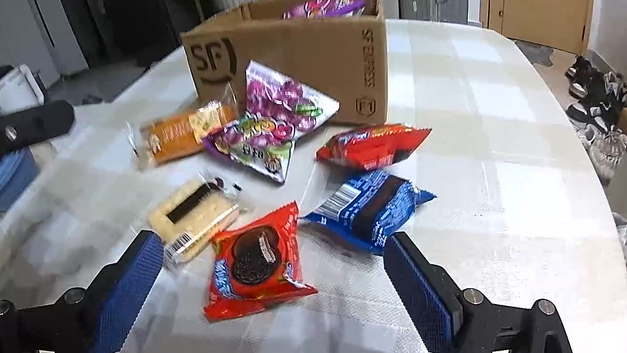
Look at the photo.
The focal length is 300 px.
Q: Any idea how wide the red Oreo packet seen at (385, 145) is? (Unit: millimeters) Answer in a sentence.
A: I'd put it at 28 mm.
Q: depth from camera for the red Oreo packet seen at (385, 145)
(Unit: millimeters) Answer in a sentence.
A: That's 182 mm.
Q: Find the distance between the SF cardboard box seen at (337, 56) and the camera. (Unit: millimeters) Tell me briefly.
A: 227 mm or so.
